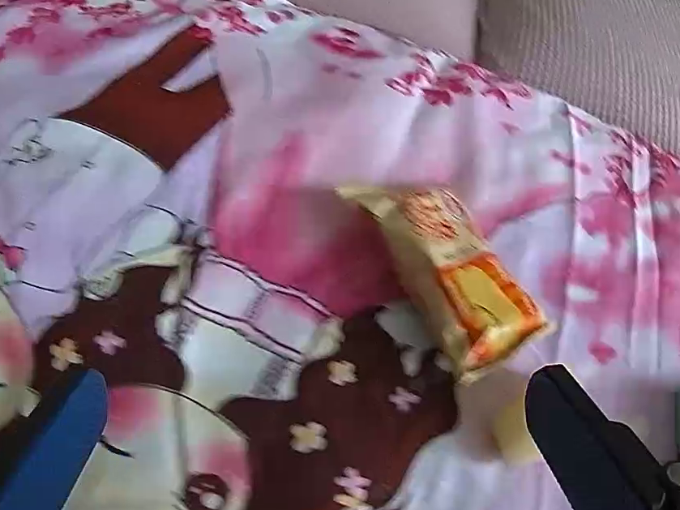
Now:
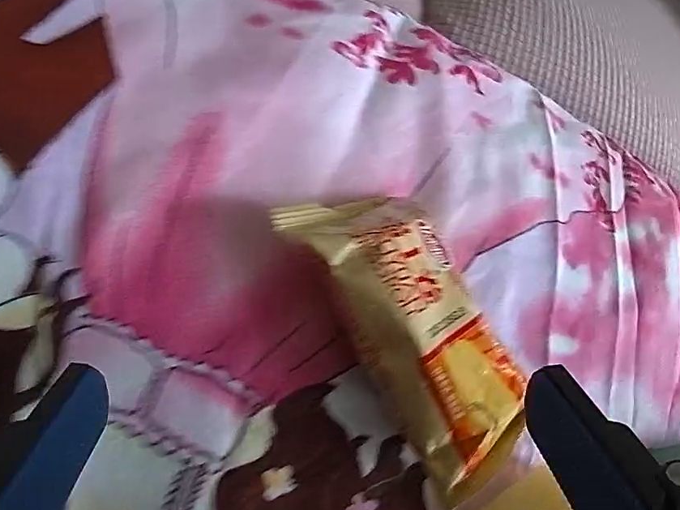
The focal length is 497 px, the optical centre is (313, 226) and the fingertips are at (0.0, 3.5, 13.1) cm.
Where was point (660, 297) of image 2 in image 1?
out of view
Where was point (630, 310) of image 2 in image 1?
[651, 270]
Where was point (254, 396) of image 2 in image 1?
[327, 311]
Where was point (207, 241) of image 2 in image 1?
[298, 211]
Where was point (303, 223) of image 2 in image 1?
[358, 194]
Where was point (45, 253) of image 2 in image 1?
[187, 218]
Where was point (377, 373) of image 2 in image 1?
[418, 301]
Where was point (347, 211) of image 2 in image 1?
[394, 189]
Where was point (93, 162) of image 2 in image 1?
[218, 163]
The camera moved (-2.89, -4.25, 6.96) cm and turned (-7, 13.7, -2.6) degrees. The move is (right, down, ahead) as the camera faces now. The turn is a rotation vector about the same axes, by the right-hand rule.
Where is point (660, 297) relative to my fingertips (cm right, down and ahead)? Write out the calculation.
Match in image 1: out of view, so can't triangulate
Estimated depth ≈ 23.1 cm
Right of the camera ≈ 19.8 cm
Down from the camera ≈ 4.0 cm
From the fingertips = (right, down, depth) - fingertips = (19.8, 4.0, 23.1) - (0.0, 3.5, 13.1) = (19.8, 0.5, 10.0) cm
Between the fingers? no
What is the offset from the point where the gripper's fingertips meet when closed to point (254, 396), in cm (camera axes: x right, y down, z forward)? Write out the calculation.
Match in image 1: (327, 311)
Lens distortion: small
Corrected for the turn = (327, 311) rotated by (7, -13.7, 2.6) degrees = (205, 248)
Disparity in y = 248 - 396 = -148 px
Pixels from centre = 248 - 226 = 22 px
Depth = (focal length · move down - pixels from centre · move ahead) / disparity = (497 · (-4.25) - 22 · 6.96) / (-148) = (-2112.25 - 153.12) / (-148) = -2265.37 / (-148) = 15.3 cm
Right of the camera ≈ -1.9 cm
Down from the camera ≈ 5.5 cm
From the fingertips = (right, down, depth) - fingertips = (-1.9, 5.5, 15.3) - (0.0, 3.5, 13.1) = (-1.9, 2.0, 2.2) cm
Between the fingers? no
